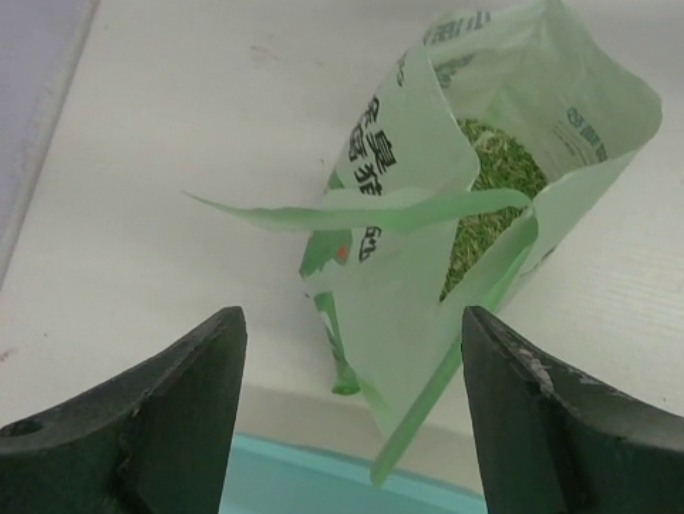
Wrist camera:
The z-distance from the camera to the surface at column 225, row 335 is 0.125 m.
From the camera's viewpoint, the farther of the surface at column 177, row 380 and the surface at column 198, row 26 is the surface at column 198, row 26.
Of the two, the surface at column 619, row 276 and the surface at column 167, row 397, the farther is the surface at column 619, row 276.
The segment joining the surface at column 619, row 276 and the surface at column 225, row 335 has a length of 0.392 m.
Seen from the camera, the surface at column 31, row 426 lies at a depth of 0.076 m.
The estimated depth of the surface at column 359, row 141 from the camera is 0.307 m.
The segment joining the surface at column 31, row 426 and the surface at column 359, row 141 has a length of 0.252 m.
